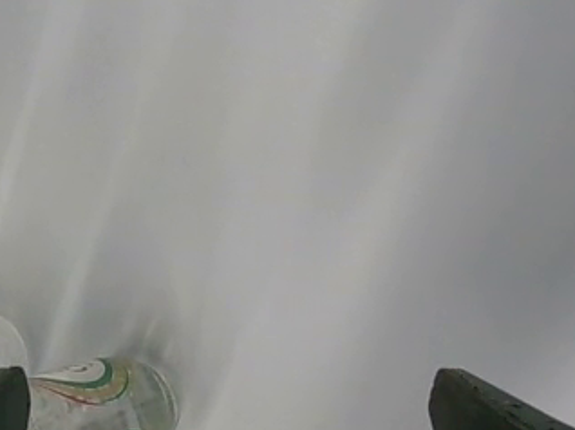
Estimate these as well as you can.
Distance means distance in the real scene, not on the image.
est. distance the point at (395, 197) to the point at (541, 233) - 2.5 inches
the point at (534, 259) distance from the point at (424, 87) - 3.4 inches
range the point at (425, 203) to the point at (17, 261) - 10.2 inches
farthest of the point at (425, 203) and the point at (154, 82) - the point at (154, 82)
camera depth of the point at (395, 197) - 12.8 inches
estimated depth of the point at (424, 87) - 12.6 inches
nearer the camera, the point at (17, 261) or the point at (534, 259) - the point at (534, 259)
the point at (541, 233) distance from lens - 11.7 inches
